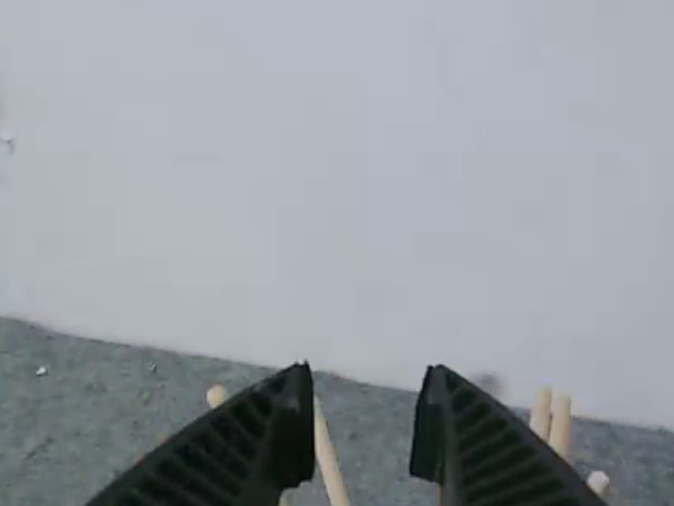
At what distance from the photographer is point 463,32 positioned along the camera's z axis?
37.8cm

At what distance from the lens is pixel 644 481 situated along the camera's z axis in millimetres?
408

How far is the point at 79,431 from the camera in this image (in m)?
0.53

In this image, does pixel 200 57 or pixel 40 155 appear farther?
pixel 40 155

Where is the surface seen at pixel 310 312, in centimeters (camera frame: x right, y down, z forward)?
(-1.9, 4.3, 54.4)

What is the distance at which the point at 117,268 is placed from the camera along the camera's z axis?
60.7 centimetres

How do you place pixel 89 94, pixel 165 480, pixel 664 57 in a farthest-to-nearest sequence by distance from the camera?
1. pixel 89 94
2. pixel 664 57
3. pixel 165 480

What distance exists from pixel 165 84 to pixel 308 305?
0.18m

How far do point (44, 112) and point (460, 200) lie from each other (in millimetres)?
307

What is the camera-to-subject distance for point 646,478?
41.0 centimetres

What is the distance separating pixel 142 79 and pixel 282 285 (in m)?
0.17

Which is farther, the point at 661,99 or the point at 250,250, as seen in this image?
the point at 250,250

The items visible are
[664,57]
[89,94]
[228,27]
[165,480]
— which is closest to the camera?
[165,480]

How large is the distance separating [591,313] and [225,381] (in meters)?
0.26

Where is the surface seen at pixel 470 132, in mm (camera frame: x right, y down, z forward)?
(73, -66, 408)

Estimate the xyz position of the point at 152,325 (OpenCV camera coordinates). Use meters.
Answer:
(-0.151, 0.059, 0.627)

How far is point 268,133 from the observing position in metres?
0.47

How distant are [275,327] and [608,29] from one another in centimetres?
32.5

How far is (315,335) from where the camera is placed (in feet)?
1.82

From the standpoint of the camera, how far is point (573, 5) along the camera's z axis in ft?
1.13

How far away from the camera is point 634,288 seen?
0.42 m
